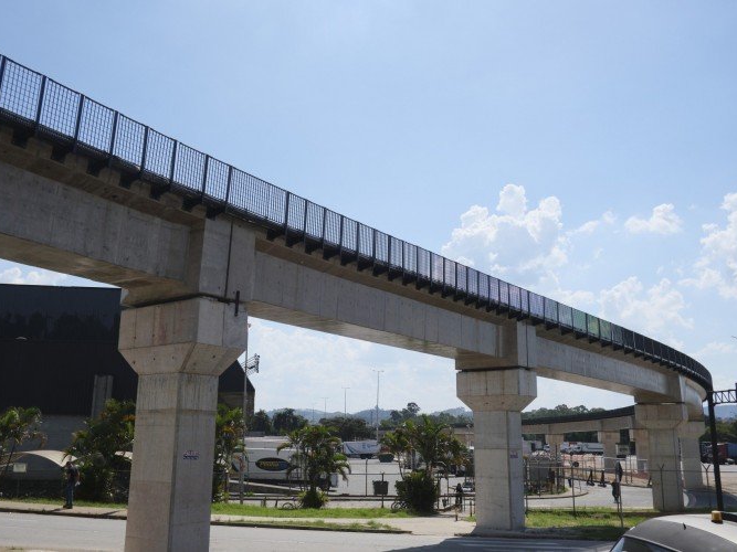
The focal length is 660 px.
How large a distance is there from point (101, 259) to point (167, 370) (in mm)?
3381

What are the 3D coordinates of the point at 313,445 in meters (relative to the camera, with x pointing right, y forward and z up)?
(-3.14, 37.18, -9.62)

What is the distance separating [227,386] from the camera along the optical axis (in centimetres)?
5967

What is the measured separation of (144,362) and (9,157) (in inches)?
245

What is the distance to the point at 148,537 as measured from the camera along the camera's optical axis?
50.3 feet

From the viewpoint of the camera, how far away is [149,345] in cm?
1672

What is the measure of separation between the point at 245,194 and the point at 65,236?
5153 millimetres

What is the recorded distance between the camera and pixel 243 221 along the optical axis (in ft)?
58.4

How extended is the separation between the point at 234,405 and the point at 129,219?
49250 millimetres

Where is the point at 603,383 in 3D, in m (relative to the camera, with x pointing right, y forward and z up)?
(13.35, 37.93, -6.12)

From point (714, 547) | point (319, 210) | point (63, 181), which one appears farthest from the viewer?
point (319, 210)

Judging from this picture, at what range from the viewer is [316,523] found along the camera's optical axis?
86.1 feet

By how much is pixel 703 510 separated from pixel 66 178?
43.3 m

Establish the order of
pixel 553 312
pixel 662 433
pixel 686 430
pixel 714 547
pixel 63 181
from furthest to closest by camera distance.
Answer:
pixel 686 430
pixel 662 433
pixel 553 312
pixel 63 181
pixel 714 547

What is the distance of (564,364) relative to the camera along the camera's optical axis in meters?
33.5

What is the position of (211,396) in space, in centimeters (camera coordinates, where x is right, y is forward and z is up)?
(-401, 1663, -309)

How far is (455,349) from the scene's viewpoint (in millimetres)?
27329

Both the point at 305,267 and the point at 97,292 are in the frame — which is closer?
the point at 305,267

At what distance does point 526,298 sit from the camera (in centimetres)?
2963

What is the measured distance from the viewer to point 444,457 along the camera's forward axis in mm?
37398

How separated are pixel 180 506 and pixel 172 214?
7.07m

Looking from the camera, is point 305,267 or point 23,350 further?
point 23,350
